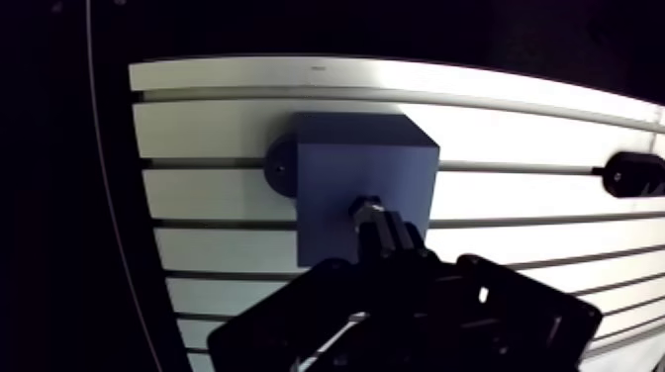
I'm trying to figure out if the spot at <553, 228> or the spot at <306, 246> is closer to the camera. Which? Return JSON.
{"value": "spot at <306, 246>"}

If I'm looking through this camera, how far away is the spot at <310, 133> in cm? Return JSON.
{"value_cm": 20.5}

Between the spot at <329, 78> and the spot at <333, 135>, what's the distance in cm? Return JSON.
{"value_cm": 5.8}

